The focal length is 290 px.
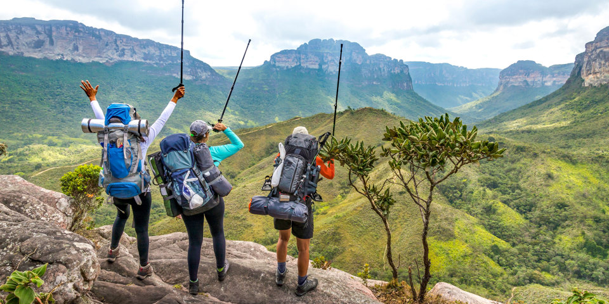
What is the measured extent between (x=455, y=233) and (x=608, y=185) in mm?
33345

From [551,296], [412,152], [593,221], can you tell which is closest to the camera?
[412,152]

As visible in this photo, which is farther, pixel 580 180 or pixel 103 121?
pixel 580 180

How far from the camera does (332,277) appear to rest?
5645mm

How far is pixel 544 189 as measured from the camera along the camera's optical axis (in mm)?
45062

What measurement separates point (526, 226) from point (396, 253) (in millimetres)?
24421

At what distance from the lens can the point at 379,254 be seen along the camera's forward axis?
2884 cm

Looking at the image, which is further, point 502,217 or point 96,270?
point 502,217

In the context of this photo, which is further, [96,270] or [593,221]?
[593,221]

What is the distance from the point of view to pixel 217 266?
15.2 feet

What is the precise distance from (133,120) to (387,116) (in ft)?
193

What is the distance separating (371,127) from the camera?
55.7 m

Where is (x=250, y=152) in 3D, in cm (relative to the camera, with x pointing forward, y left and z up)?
(6006, 1127, -20)

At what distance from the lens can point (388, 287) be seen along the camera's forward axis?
19.2 feet

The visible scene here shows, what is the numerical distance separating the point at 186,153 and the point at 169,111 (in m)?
0.87

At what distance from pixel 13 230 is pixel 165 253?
10.3 ft

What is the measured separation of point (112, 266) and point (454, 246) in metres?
35.2

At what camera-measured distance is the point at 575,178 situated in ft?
153

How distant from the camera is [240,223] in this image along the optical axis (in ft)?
112

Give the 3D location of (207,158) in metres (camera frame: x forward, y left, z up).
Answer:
(3.96, 1.32, -0.08)

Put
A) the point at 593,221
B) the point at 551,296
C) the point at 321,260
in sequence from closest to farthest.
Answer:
the point at 321,260 → the point at 551,296 → the point at 593,221

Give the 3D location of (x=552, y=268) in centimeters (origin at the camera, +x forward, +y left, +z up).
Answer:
(3388, -2911, -1372)

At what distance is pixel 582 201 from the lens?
42.6m
